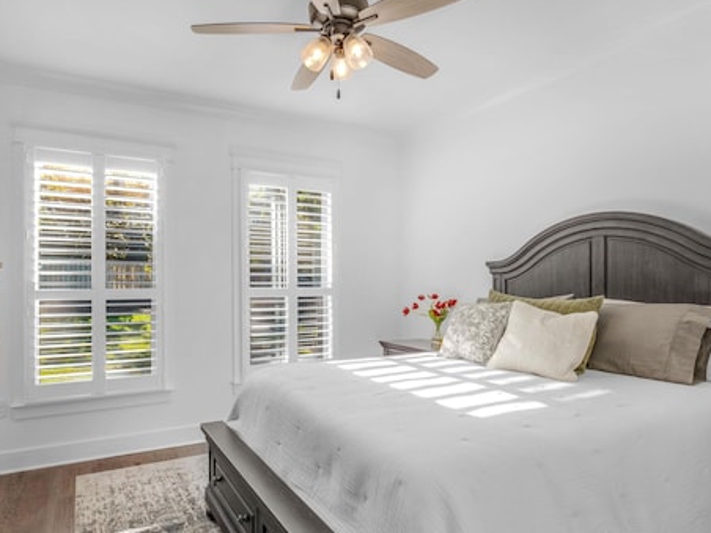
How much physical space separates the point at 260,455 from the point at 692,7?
329cm

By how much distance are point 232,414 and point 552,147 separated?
2.87 metres

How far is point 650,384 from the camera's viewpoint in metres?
2.31

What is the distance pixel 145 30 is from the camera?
2.83 m

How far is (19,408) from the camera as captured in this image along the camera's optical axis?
3141mm

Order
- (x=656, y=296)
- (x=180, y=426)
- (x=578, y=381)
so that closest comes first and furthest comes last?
1. (x=578, y=381)
2. (x=656, y=296)
3. (x=180, y=426)

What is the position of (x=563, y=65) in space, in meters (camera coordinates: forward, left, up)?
(3.47, -1.39, 1.35)

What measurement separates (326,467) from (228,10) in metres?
2.39

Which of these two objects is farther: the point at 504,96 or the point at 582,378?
the point at 504,96

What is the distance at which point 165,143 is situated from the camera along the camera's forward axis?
378 centimetres

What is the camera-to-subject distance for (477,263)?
4219 millimetres

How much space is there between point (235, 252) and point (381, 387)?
7.41ft

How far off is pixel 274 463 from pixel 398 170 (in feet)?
12.0

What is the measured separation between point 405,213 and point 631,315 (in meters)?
2.69

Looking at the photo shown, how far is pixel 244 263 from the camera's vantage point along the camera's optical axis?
409 centimetres

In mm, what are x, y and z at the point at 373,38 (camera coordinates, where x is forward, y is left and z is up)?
(2337, -76, 1063)

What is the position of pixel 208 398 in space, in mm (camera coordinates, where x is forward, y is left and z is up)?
(3870, 1220, -1094)

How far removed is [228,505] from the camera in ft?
7.28

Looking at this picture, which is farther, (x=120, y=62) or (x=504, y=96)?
(x=504, y=96)

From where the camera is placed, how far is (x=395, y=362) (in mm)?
2927

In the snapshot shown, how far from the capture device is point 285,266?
432cm

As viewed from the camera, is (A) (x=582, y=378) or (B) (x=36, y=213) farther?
(B) (x=36, y=213)

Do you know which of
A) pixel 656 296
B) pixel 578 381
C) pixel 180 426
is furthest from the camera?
pixel 180 426
